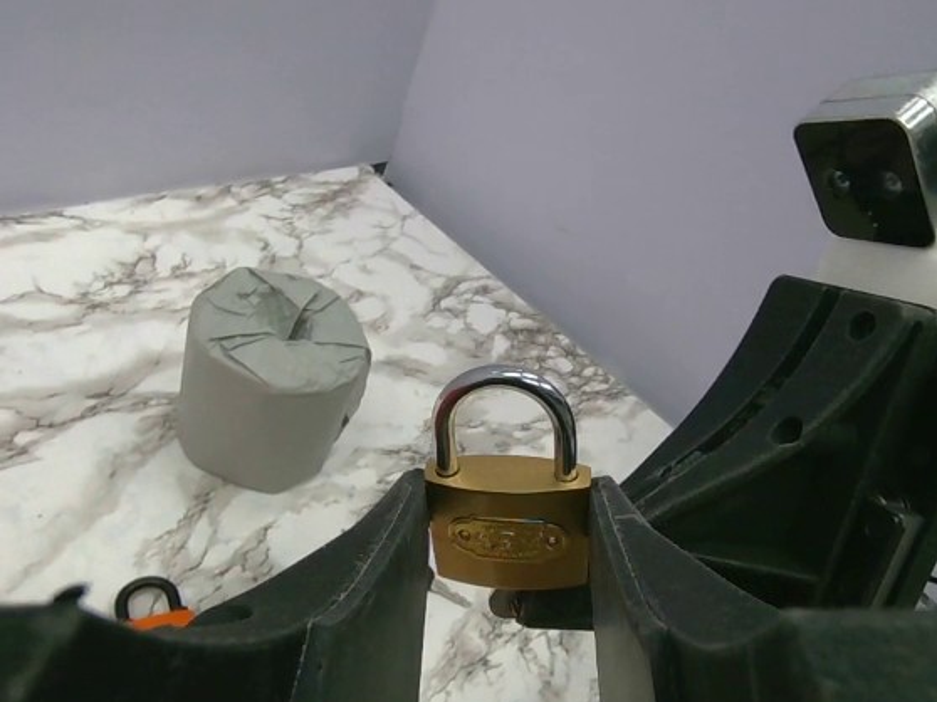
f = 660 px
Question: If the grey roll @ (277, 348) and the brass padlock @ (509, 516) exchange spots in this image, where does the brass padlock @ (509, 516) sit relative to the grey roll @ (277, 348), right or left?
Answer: left

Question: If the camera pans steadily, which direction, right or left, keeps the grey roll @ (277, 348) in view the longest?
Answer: left

